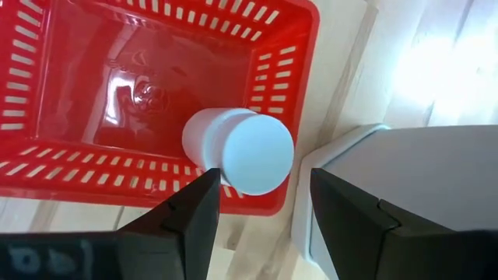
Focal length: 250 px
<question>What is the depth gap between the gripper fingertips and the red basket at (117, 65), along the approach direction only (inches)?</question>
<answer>2.4in or so.</answer>
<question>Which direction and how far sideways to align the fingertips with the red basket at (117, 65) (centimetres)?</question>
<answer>Something like 8.9cm to the left.</answer>
